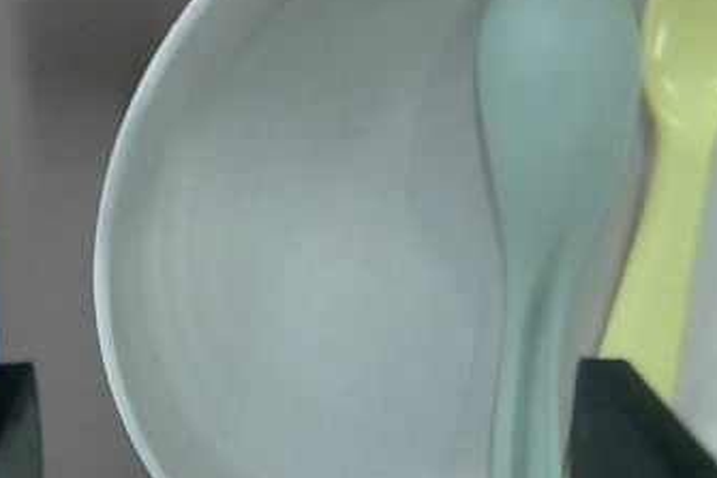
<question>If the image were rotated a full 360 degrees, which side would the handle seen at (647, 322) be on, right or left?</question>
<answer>right</answer>
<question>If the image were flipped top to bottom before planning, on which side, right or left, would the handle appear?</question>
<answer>right</answer>
